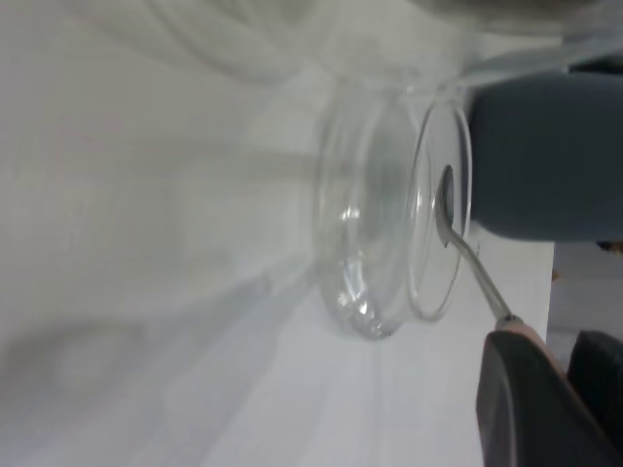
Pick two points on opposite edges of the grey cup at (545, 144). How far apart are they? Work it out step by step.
Real size ≈ 8.5 cm
Endpoints: (545, 74), (545, 240)
Size in pixels = 240 − 74 = 166 px
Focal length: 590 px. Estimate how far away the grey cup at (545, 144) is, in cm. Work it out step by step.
Distance from the camera = focal length × real size ÷ size in pixels = 590 × 8.5 ÷ 166 = 30.2 cm
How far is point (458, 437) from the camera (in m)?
0.382
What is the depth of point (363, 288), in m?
0.213
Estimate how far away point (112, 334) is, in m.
0.108
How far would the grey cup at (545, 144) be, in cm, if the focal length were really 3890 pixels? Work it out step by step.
Distance from the camera = focal length × real size ÷ size in pixels = 3890 × 8.5 ÷ 166 = 199.2 cm
